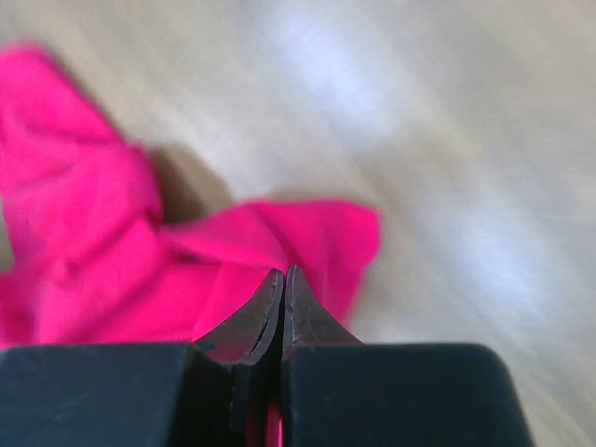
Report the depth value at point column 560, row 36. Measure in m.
Approximately 0.168 m.
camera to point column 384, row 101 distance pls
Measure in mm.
Approximately 192 mm.
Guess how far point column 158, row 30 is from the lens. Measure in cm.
Approximately 21.3 cm.
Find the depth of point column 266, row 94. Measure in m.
Approximately 0.206 m.
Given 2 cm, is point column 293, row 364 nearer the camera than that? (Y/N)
N.
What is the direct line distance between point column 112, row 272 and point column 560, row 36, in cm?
Approximately 26.2 cm.
